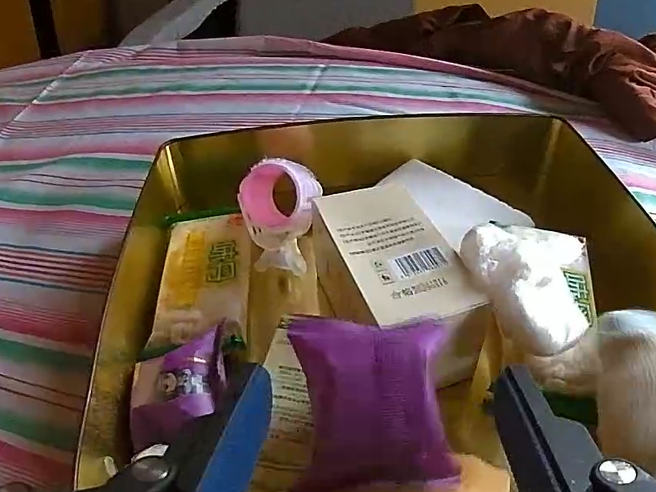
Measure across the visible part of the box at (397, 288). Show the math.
Actual span ≈ 11.4 cm
Endpoints: (329, 196), (466, 379)
Span in pixels = √((466 − 329)² + (379 − 196)²) = 229 px
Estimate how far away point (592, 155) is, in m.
0.298
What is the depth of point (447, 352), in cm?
20.9
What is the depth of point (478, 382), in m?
0.229
